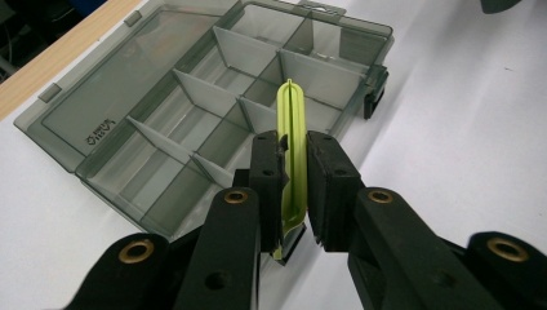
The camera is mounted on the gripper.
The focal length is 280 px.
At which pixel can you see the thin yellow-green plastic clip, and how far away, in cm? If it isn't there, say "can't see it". [292, 138], 9.7 centimetres
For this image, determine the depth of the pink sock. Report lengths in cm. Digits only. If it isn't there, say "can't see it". can't see it
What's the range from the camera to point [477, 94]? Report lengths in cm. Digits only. 20.5
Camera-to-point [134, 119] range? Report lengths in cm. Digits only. 19.9
